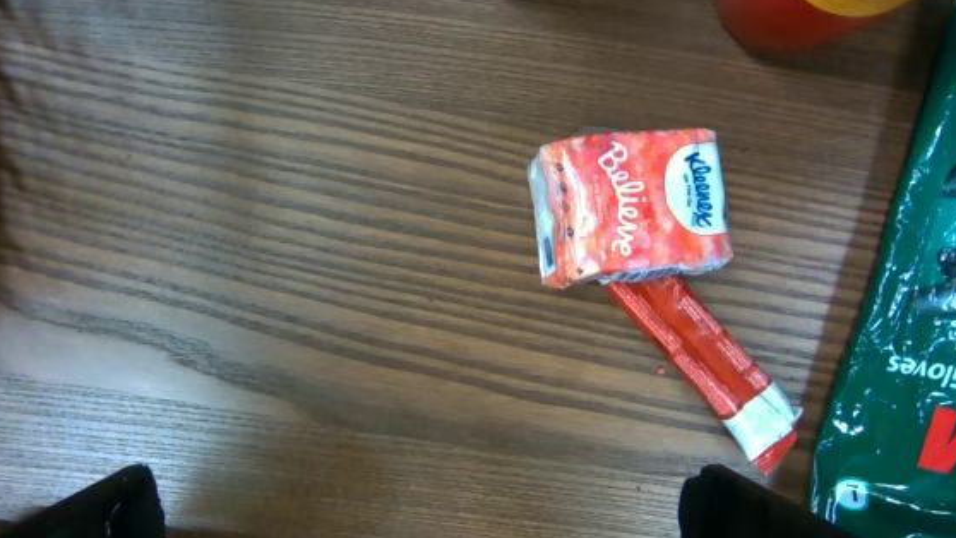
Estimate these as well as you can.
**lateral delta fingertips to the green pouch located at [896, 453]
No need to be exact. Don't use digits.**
right by two hundred eight millimetres

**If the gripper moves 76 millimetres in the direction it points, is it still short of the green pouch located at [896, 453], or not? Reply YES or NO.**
YES

